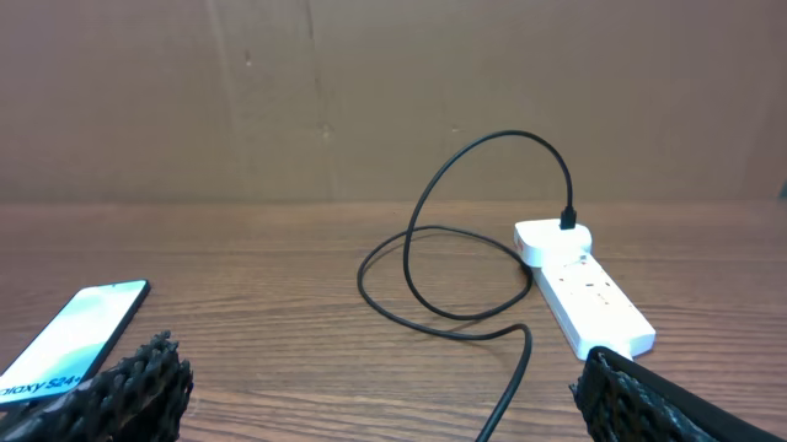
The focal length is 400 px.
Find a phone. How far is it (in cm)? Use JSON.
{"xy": [62, 360], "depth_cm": 34.5}
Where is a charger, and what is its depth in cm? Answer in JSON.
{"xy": [599, 318], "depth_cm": 32.8}
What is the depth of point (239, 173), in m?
0.649
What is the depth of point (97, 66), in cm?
60.3
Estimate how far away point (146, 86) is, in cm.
60.6
